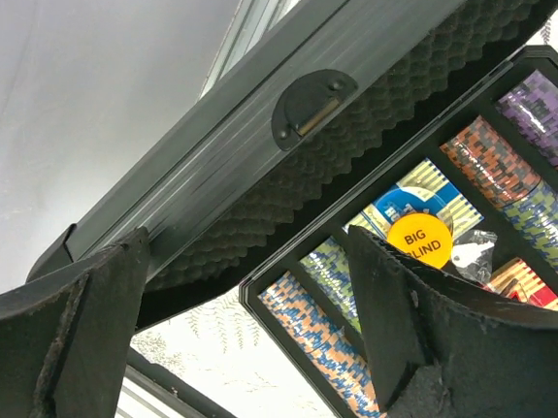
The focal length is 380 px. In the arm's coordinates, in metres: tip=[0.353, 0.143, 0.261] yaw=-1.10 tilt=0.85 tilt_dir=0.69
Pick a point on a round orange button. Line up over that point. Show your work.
Round orange button: at (418, 234)
Spot straight below the gripper: (298, 202)
Error right in the picture: about 0.094 m
Error up in the picture: about -0.024 m
Picture right, in the arm's axes = (cos(yaw), sin(yaw)) = (cos(-1.10), sin(-1.10)) = (0.454, -0.891)
Picture up, in the arm's axes = (-sin(yaw), cos(yaw)) = (0.891, 0.454)
Move = error right * picture right + error up * picture up = 0.094 * (0.454, -0.891) + (-0.024) * (0.891, 0.454) = (0.021, -0.095) m
New position = tip + move = (0.353, 0.143) + (0.021, -0.095) = (0.374, 0.048) m
Distance to move = sqrt(0.021^2 + (-0.095)^2) = 0.097 m
Lined up before the move (within 0.02 m)? 0.097 >= 0.02, so no
